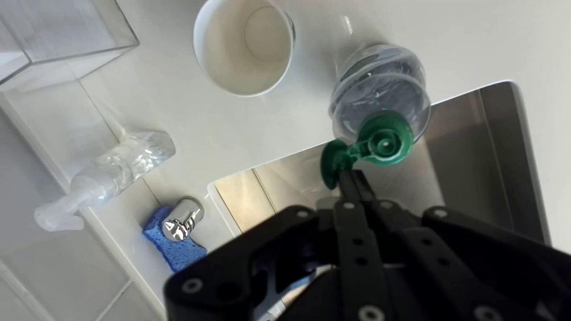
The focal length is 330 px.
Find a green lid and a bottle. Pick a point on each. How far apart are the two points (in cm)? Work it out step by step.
Green lid: at (381, 146), depth ~ 17.7 cm
Bottle: at (145, 150), depth ~ 44.0 cm
Offset in the image plane ~ 24.2 cm
Depth offset = 44.0 - 17.7 = 26.3 cm
Straight-line distance = sqrt(offset in the image plane**2 + depth offset**2) = sqrt(24.2**2 + 26.3**2) = 35.7 cm
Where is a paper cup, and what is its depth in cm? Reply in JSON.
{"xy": [244, 31], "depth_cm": 37.8}
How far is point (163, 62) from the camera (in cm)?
41.9
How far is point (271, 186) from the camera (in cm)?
67.5
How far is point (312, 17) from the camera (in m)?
0.364
